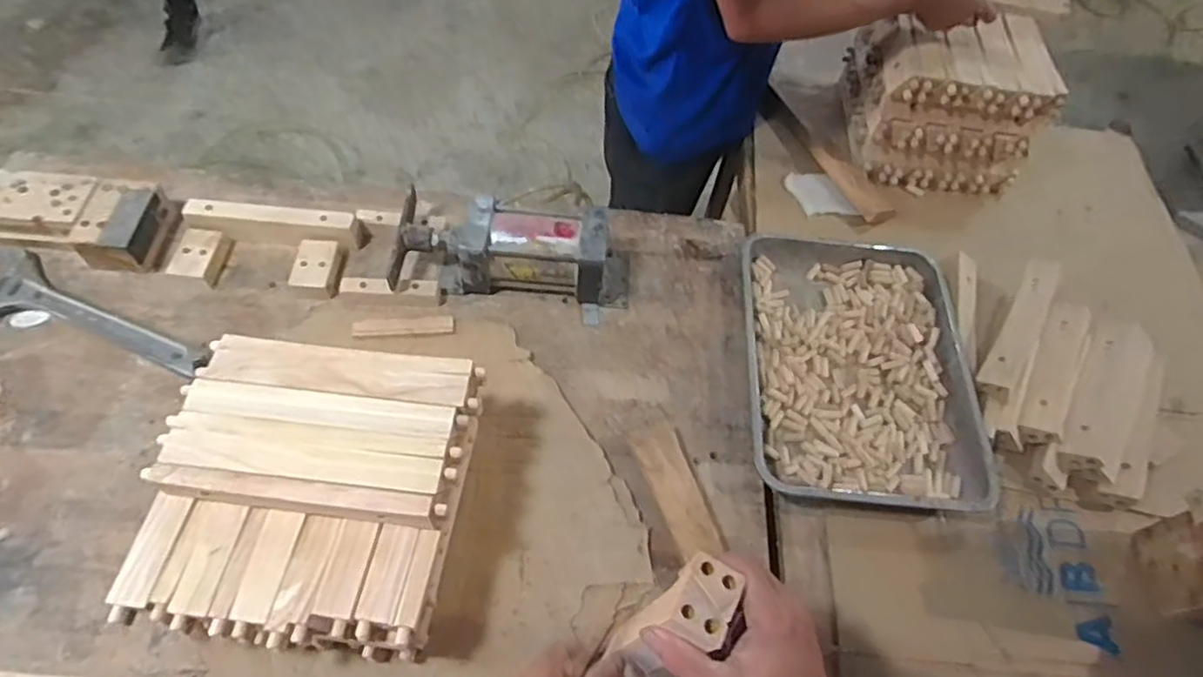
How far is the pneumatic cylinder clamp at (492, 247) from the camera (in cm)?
89.8
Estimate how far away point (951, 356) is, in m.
0.867
